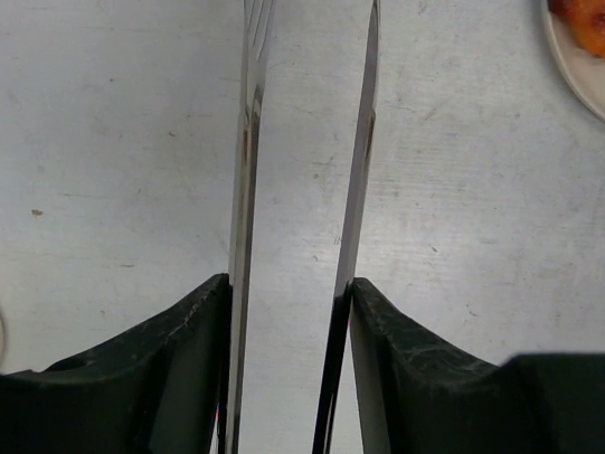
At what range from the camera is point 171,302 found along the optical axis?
308 mm

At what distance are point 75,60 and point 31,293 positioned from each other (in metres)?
0.16

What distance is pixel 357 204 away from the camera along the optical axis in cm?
29.1

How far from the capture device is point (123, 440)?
6.4 cm

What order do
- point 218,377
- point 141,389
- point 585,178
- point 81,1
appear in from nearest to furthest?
point 141,389 → point 218,377 → point 81,1 → point 585,178

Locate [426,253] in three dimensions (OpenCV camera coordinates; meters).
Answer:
(0.085, 0.018, 0.299)

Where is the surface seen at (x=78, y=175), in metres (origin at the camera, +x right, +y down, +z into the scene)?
(-0.145, -0.034, 0.285)

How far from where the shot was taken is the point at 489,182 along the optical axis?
0.29 meters

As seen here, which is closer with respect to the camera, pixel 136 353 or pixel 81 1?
pixel 136 353

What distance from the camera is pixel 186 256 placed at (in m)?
0.30

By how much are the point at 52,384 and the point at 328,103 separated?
251 millimetres

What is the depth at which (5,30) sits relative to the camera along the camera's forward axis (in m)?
0.26

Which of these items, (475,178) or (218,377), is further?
(475,178)

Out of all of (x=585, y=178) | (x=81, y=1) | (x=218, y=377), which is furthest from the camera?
(x=585, y=178)

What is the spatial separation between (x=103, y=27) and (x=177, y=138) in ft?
0.25

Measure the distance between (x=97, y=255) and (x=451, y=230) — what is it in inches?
9.47

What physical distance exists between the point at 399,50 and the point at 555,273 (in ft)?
0.61

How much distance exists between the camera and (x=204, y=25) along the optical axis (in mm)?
264

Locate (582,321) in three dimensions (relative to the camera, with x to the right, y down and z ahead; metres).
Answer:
(0.203, 0.068, 0.312)

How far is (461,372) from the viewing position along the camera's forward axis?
67 mm

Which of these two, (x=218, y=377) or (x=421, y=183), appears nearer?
(x=218, y=377)

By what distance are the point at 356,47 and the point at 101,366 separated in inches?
9.61

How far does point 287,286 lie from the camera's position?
30.5 cm
